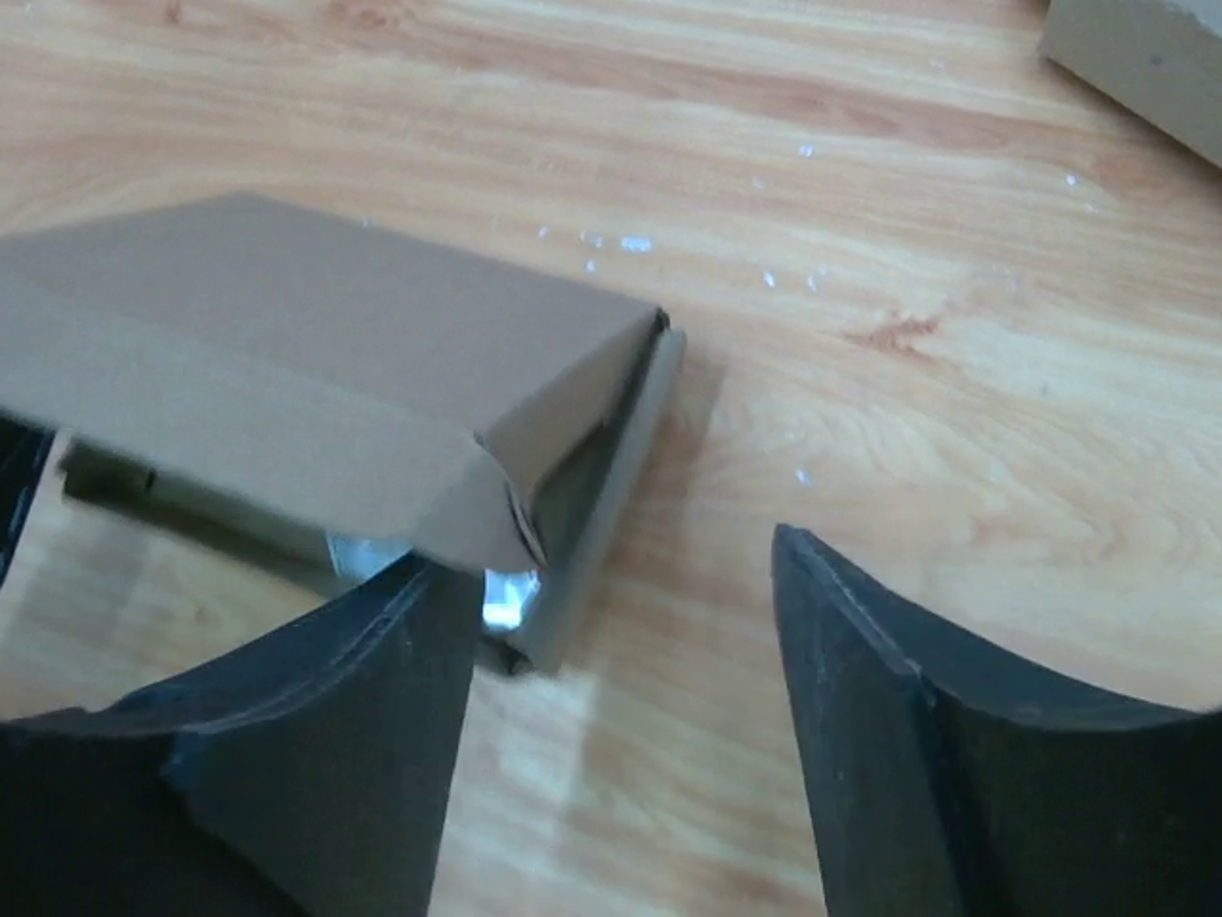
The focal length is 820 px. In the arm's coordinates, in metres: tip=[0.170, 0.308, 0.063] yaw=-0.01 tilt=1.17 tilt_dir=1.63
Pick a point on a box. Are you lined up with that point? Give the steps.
Box: at (335, 392)
Spot straight below the gripper: (647, 590)
Error right in the image ≈ -0.034 m
Error up in the image ≈ 0.020 m
Image right, in the arm's axes = (cos(yaw), sin(yaw)) = (cos(-0.01), sin(-0.01)) = (1.000, -0.010)
Image up, in the arm's axes = (-sin(yaw), cos(yaw)) = (0.010, 1.000)
Move = error right × image right + error up × image up = -0.034 × (1.000, -0.010) + 0.020 × (0.010, 1.000) = (-0.034, 0.020) m
New position = tip + move = (0.170, 0.308) + (-0.034, 0.020) = (0.136, 0.328) m
Distance to move = √((-0.034)² + 0.020²) = 0.039 m
Lined up (within 0.02 m)? 0.039 ≥ 0.02, so no
